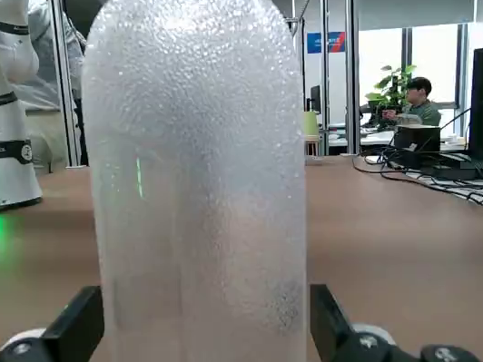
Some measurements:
claw alignment to the bottle at [192, 85]: 0 centimeters left; 8 centimeters up
